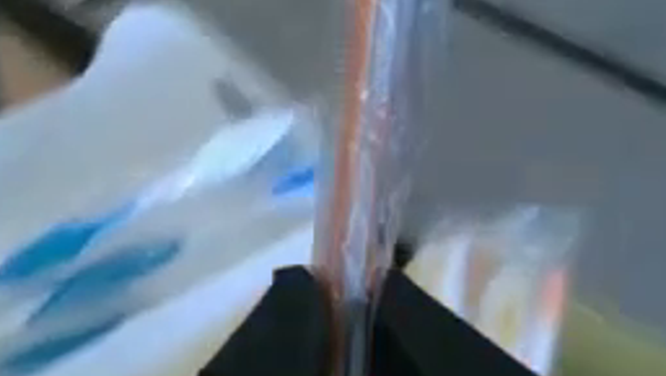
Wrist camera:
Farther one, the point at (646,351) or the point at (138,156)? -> point at (138,156)
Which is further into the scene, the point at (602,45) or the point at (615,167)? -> point at (602,45)
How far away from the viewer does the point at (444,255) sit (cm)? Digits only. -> 25.9
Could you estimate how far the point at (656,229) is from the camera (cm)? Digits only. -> 147.2
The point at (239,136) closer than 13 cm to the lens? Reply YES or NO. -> NO
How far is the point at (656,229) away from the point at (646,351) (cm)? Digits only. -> 129.9
